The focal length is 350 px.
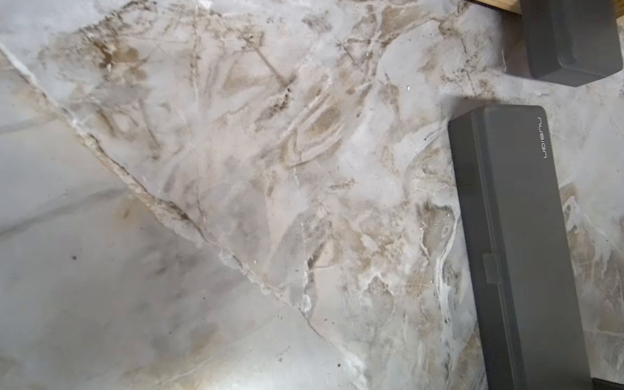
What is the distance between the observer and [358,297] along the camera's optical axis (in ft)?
0.678

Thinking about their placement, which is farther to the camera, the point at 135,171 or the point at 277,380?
the point at 277,380

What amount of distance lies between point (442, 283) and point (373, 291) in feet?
0.186

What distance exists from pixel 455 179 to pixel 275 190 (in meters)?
0.134

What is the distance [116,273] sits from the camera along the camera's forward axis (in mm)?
141

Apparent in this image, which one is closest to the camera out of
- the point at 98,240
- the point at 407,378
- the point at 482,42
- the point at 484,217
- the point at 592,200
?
the point at 98,240

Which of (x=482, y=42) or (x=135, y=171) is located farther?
(x=482, y=42)

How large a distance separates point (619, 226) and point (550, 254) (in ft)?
0.530

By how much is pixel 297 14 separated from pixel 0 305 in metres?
0.200

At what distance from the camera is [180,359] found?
0.150m

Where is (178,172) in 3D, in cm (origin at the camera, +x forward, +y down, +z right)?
(16.3, -1.0, -6.5)

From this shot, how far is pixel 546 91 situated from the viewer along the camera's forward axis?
1.106 feet

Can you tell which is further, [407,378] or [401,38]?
[401,38]

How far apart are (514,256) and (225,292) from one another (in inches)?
7.15

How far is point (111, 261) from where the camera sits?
14.1 cm

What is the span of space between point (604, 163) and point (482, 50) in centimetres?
17.0

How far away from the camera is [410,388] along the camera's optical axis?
217 mm

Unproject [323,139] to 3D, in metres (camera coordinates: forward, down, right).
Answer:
(0.210, -0.029, 0.005)

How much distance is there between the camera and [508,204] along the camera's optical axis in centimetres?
24.4

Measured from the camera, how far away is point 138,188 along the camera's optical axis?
0.152m

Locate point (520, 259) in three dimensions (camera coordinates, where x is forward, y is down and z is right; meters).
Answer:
(0.243, 0.039, 0.127)

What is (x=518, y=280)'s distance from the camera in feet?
0.785

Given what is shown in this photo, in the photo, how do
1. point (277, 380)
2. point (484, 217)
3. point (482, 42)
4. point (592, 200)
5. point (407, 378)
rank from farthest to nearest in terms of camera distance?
1. point (592, 200)
2. point (482, 42)
3. point (484, 217)
4. point (407, 378)
5. point (277, 380)
